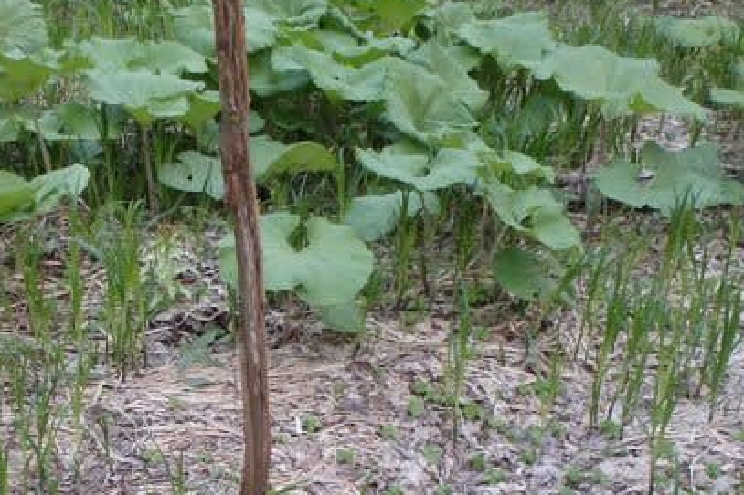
Compute the real length of the broad round leaf located at <615, 83>. (Unit: feet)
approximately 1.5 feet
